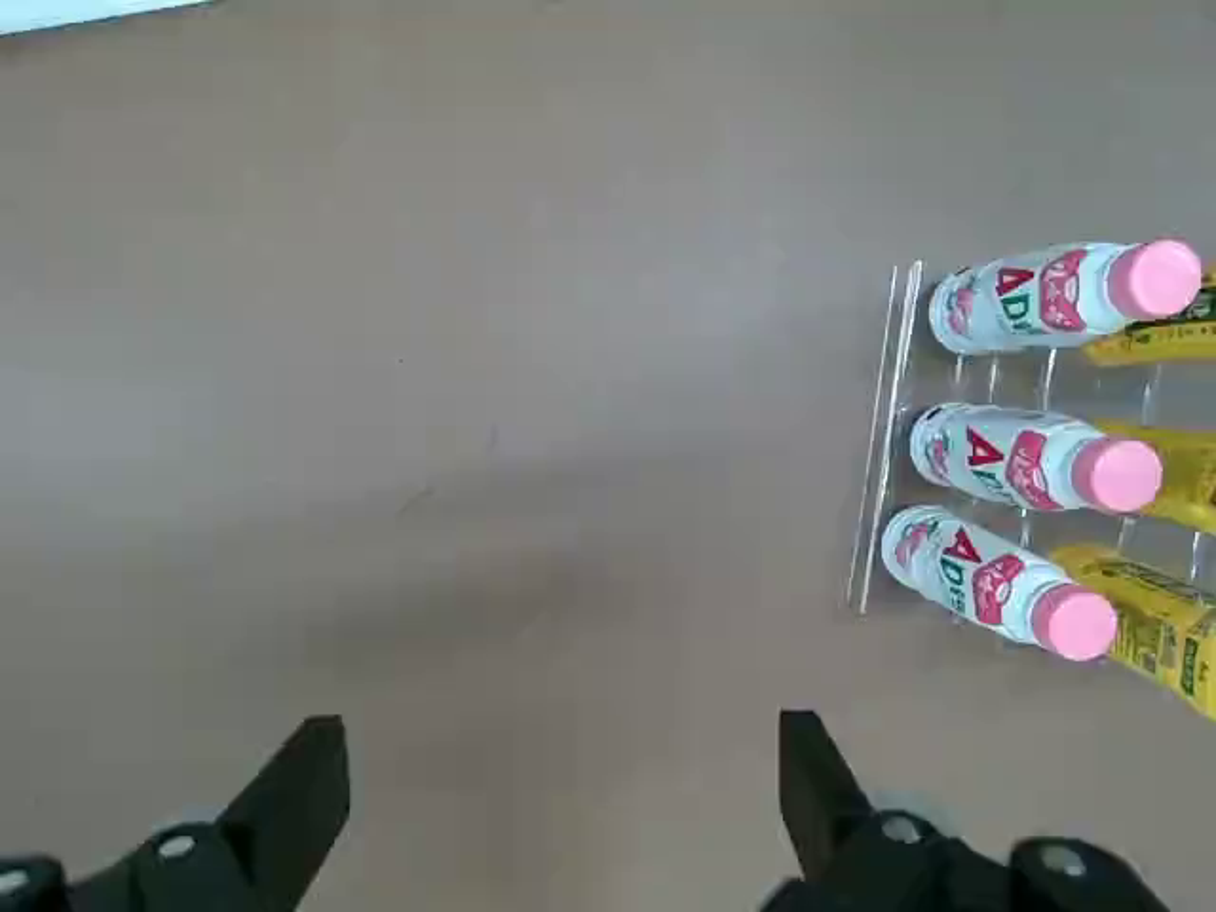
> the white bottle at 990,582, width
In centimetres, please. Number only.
5.0
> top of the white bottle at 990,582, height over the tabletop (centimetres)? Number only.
22.0
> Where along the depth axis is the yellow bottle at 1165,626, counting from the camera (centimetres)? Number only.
42.9
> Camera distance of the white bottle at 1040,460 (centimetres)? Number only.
42.0
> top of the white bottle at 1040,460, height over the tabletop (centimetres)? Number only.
22.5
